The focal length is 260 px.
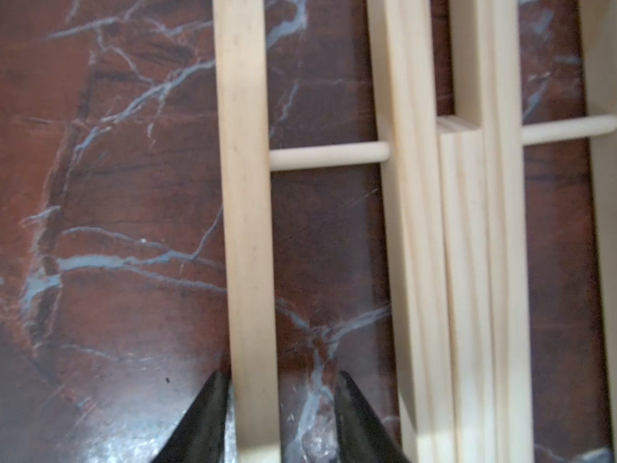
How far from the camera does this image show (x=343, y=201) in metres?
0.10

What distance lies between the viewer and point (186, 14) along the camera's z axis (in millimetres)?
80

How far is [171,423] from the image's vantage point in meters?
0.09

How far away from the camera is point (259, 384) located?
83mm

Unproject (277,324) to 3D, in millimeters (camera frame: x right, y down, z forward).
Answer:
(-12, 32, 94)

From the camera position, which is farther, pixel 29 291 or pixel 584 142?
pixel 584 142

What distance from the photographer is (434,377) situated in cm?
9.2

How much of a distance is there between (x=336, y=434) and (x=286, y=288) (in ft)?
0.19

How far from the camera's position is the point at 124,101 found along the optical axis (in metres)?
0.08

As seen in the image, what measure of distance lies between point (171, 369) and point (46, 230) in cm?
6.1

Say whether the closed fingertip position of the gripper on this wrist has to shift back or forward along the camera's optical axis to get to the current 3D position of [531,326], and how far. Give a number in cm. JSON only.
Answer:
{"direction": "forward", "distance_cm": 2.0}

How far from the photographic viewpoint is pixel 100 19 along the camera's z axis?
0.08 metres

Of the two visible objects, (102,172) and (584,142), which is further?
(584,142)

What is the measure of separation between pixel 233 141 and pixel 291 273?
0.05 metres

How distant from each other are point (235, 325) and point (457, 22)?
11.5 cm

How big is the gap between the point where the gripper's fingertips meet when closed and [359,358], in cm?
3.1

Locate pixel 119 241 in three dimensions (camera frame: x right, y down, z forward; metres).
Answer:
(-0.065, 0.003, 0.082)

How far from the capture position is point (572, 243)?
11.4 cm

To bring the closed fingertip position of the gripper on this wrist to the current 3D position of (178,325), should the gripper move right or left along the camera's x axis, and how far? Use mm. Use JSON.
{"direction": "left", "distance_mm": 36}

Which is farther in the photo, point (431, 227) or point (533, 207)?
point (533, 207)

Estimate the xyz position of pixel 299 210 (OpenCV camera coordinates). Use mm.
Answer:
(-4, -7, 92)

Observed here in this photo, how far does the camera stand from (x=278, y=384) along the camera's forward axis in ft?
0.31

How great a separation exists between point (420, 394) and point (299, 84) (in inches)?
4.15

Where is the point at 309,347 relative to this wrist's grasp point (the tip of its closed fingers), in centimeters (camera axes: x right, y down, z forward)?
(1.1, -1.1, 0.3)

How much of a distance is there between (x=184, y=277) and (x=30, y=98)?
0.07 m
